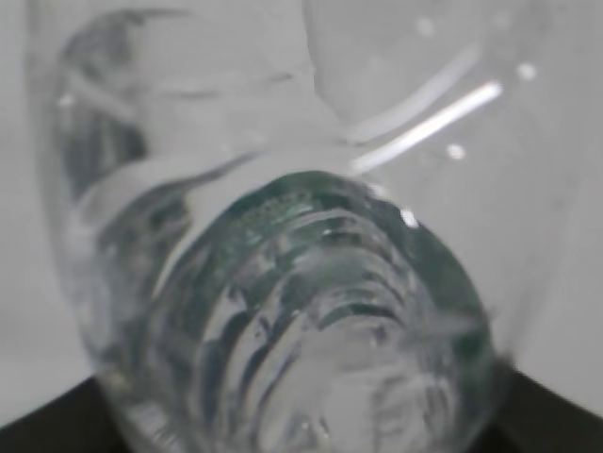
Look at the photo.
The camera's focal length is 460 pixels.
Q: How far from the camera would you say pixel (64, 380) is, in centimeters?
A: Estimated at 28.2 cm.
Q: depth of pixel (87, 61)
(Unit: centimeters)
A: 33.3 cm from the camera.
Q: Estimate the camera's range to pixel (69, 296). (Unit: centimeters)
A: It's about 30.2 cm away.
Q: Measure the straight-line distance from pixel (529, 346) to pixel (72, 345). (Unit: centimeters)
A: It's about 37.2 cm.
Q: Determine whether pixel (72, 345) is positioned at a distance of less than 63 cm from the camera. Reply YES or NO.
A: YES.
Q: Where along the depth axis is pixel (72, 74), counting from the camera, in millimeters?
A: Estimated at 330 mm.
